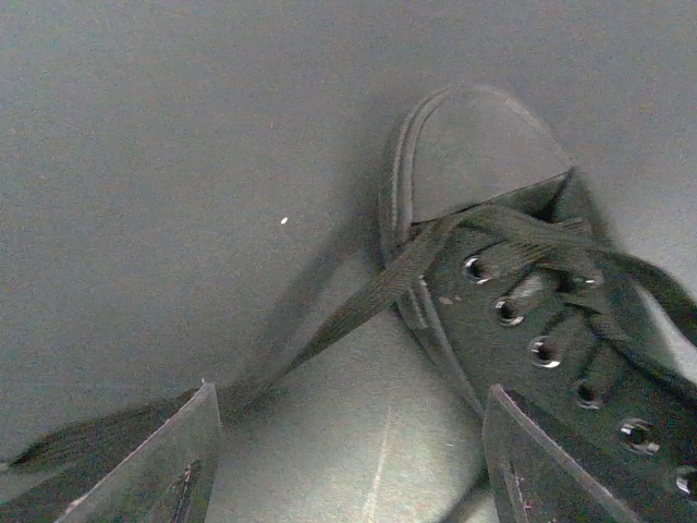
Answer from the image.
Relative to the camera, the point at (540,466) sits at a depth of 0.069 metres.
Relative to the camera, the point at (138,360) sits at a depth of 0.157 metres.
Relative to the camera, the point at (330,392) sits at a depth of 0.163 metres.
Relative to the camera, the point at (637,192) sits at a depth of 0.205 metres.
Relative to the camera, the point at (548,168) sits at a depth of 0.150 metres.
